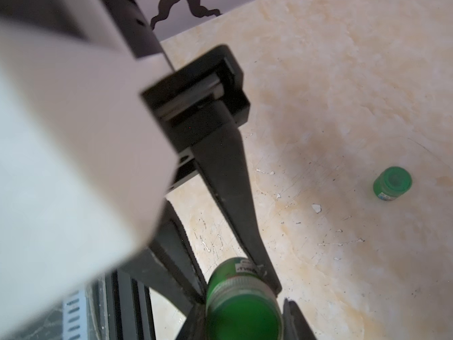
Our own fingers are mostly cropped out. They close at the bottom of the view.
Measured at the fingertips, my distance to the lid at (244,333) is 0.006 meters.
